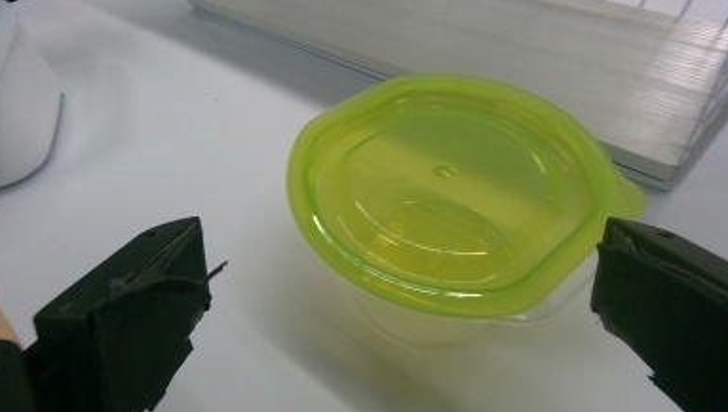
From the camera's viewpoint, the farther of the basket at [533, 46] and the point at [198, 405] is the basket at [533, 46].
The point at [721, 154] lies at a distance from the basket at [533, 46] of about 120 mm.
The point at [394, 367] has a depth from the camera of 160 mm.
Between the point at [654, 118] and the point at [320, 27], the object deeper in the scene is the point at [320, 27].
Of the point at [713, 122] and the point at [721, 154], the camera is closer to the point at [713, 122].
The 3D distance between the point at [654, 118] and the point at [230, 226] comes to 228 mm.
